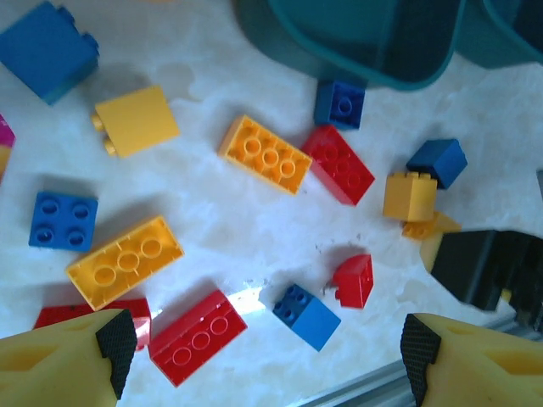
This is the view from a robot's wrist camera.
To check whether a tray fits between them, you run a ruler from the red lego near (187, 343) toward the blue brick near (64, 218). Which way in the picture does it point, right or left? left
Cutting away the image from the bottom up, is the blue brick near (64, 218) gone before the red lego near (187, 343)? no
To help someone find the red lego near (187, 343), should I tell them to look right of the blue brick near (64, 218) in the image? yes
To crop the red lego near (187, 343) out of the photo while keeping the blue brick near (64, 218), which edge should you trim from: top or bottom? bottom
